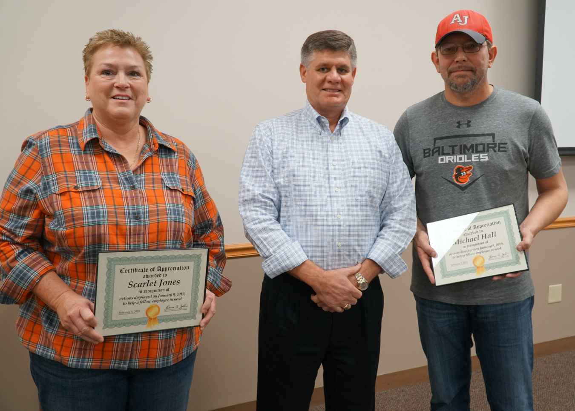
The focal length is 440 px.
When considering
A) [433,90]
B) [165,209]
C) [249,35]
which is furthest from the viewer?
[433,90]

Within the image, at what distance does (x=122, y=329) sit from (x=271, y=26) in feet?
5.35

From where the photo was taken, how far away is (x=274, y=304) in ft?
5.09

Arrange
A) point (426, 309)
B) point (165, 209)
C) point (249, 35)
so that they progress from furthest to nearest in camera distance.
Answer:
point (249, 35) > point (426, 309) > point (165, 209)

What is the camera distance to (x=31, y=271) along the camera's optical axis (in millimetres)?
1237

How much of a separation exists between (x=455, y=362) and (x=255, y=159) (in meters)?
1.09

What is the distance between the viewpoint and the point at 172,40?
203 centimetres

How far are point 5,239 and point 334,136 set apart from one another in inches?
43.5

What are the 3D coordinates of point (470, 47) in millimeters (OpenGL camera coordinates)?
(678, 588, -1632)

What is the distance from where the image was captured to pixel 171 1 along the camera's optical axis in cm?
201

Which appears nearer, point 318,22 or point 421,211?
point 421,211

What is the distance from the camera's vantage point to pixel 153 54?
2.01m

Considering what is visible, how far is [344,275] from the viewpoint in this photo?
1.48 meters

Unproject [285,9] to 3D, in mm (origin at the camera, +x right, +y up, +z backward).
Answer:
(-12, 993, -2229)

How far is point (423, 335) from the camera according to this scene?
1762 millimetres

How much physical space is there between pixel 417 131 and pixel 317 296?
776mm

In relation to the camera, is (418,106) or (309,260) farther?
(418,106)

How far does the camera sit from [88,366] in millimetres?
1241

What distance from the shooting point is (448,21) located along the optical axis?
1.66 m

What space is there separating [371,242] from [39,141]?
3.63 ft

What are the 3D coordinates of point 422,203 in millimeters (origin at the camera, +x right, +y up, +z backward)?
(533, 8, -1731)

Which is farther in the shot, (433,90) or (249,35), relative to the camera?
(433,90)

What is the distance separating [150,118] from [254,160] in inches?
29.6
